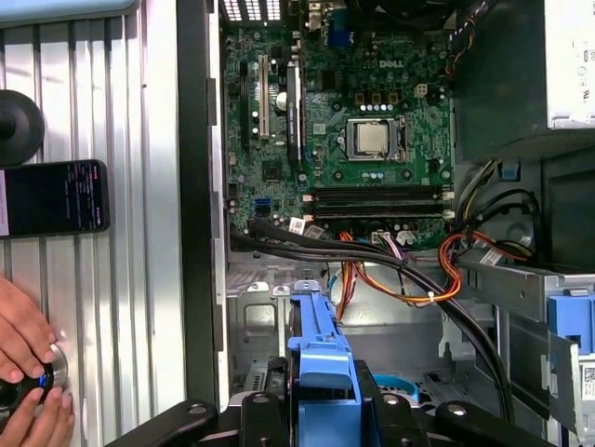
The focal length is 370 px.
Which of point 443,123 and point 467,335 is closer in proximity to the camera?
point 467,335

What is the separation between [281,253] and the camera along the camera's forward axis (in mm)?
333

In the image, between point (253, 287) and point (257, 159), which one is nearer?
point (253, 287)

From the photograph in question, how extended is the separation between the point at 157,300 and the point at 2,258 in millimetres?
181

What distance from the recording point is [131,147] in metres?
0.411

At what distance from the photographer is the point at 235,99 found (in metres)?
0.396

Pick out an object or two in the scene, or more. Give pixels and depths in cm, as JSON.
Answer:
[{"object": "carrier", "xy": [321, 368], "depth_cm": 11.8}, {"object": "grey bay floor", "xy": [271, 321], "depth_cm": 41.2}, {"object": "phone", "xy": [56, 197], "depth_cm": 39.7}]

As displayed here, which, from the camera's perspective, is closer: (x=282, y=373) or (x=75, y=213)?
(x=282, y=373)

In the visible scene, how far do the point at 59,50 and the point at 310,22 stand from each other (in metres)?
0.283

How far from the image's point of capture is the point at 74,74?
41.0 cm

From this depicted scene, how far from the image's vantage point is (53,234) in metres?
0.399

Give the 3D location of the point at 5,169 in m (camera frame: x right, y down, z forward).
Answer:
(-0.323, -0.065, 0.400)

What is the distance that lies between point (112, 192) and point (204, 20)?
0.796ft

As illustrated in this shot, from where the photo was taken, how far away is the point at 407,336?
418 mm

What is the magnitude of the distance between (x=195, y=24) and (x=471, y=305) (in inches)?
13.28

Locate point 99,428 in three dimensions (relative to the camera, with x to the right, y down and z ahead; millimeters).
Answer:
(-224, 227, 412)

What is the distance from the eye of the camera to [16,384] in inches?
14.30

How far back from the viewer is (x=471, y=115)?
0.372m
